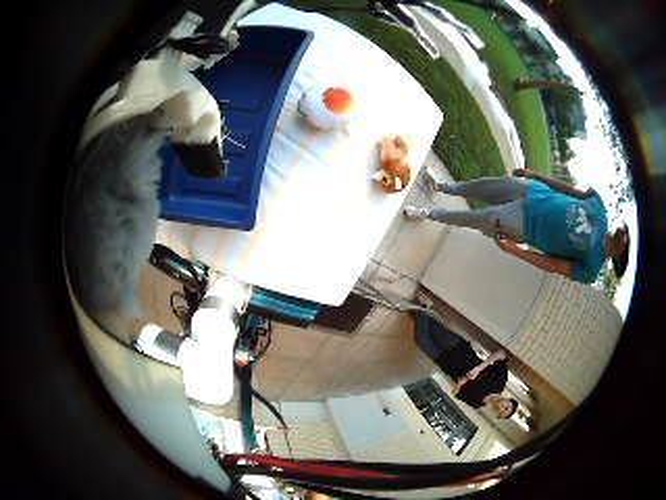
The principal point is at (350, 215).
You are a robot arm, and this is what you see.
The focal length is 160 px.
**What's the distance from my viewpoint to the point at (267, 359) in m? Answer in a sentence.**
I'd say 1.23 m.

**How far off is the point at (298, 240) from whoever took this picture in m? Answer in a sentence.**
It's roughly 0.34 m from the lens.

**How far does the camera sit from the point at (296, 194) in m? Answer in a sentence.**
It's about 0.32 m away.

